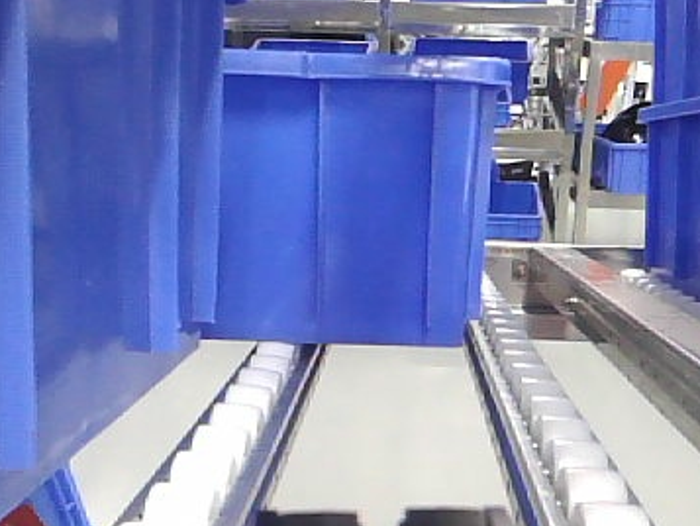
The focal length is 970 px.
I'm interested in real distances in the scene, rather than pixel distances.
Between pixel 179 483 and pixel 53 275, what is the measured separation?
0.097 meters

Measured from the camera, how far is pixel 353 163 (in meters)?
0.582

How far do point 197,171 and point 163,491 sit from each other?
0.609 ft

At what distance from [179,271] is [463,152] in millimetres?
202

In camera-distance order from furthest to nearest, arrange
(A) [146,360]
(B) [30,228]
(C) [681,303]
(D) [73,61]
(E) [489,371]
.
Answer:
(C) [681,303] → (E) [489,371] → (A) [146,360] → (D) [73,61] → (B) [30,228]

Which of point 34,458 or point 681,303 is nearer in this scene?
point 34,458

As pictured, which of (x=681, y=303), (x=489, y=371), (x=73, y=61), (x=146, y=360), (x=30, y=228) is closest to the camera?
(x=30, y=228)

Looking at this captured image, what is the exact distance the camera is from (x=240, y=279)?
23.54 inches

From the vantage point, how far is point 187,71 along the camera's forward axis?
1.404 feet

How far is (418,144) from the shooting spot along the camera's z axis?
1.902 feet

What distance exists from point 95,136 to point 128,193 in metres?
0.033

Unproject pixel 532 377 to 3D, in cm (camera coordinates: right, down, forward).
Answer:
(10.2, 6.4, 53.6)

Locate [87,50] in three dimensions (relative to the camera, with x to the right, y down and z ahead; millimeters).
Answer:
(-86, -69, 323)

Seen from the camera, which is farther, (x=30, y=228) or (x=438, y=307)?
(x=438, y=307)

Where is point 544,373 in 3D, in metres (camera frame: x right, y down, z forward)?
(0.110, 0.063, 0.543)

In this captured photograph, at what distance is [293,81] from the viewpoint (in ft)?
1.874

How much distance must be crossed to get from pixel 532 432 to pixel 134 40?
9.88 inches

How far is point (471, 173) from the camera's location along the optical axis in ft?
1.919

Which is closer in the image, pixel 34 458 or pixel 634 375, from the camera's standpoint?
pixel 34 458

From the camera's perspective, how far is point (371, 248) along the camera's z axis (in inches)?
23.33

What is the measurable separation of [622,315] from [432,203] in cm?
15.3

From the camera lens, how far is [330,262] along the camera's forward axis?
594 millimetres

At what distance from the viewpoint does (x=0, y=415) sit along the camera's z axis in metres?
0.242
